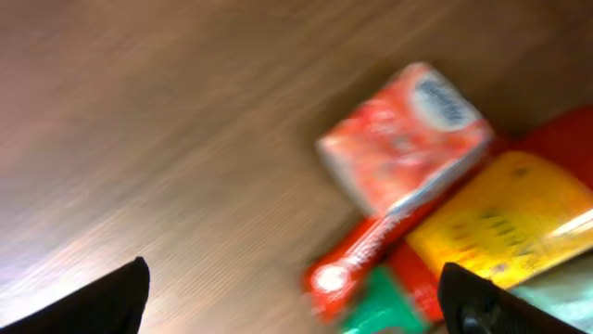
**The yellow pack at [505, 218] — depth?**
143 millimetres

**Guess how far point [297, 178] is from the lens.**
185 millimetres

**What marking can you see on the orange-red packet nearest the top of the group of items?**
It has a pale, whitish oval patch near one end.

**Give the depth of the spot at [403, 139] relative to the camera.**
162 millimetres

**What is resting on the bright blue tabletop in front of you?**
The surface is brown, not blue.

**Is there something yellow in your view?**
Yes, there is a yellow item on the right side.

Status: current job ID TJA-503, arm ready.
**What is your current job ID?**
TJA-503

